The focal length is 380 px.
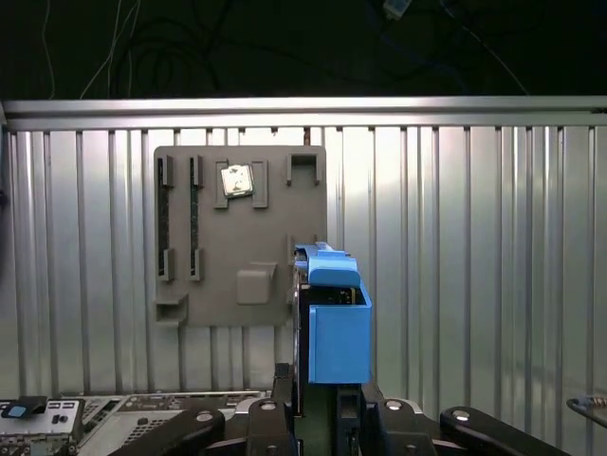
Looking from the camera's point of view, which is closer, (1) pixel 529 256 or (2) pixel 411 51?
(1) pixel 529 256

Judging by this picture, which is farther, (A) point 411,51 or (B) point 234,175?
(A) point 411,51

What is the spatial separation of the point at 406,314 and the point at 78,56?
53.55 inches

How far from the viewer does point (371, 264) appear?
1.516 ft

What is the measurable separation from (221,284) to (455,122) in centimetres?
34.9

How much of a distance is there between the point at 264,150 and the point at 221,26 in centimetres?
100.6

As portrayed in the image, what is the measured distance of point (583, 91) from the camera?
51.56 inches

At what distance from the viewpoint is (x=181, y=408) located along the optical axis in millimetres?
410

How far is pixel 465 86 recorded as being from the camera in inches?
50.84

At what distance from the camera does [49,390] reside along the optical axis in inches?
17.89

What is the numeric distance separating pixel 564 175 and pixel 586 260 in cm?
11.2

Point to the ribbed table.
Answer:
[474,286]

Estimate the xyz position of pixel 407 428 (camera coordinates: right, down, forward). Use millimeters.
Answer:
(28, 52, 99)

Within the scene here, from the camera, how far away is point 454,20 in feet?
4.198

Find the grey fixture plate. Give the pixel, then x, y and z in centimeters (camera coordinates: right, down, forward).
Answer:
(236, 237), at (-8.0, 0.6, 45.0)

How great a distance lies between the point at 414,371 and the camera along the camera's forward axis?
46.7 cm

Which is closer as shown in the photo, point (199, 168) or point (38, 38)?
point (199, 168)

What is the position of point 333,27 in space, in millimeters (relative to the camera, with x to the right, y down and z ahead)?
(101, -693, 1255)

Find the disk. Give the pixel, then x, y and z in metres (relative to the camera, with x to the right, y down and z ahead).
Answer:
(336, 323), at (0.010, 0.027, 0.114)

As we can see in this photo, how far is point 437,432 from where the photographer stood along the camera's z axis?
0.106 m
